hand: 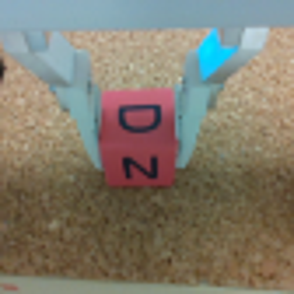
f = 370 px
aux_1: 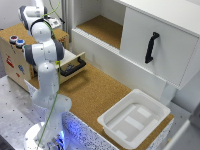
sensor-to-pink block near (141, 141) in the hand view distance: 16.4 centimetres
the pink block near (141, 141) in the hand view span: 4.6 centimetres
